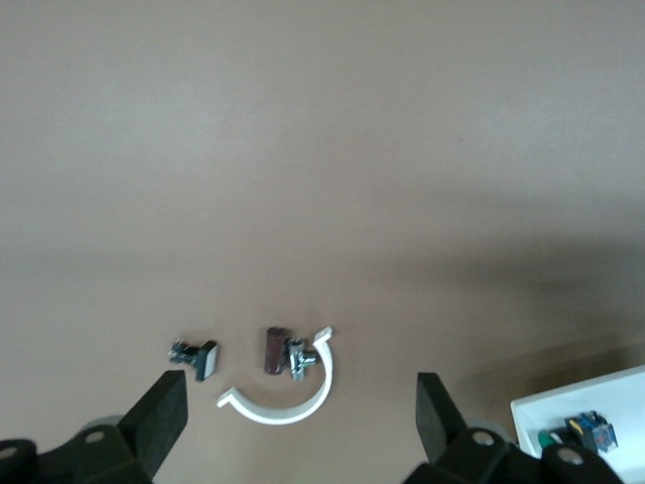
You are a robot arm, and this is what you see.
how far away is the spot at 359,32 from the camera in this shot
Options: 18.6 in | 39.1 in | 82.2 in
18.6 in
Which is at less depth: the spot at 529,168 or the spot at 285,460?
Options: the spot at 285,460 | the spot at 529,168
the spot at 529,168
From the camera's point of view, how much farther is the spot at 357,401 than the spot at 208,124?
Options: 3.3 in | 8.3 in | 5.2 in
3.3 in
